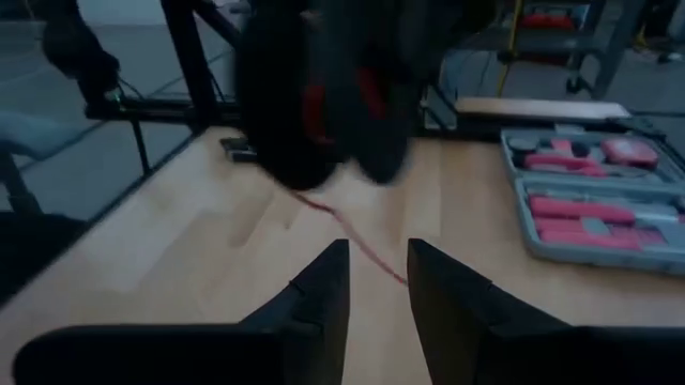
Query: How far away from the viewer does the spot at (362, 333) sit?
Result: 299 mm
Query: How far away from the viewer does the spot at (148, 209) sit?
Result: 451 mm
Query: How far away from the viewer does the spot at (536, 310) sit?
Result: 64 mm
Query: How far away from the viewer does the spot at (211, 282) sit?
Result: 350 mm
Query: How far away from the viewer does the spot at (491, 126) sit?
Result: 557 mm
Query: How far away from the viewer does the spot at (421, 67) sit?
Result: 134 mm
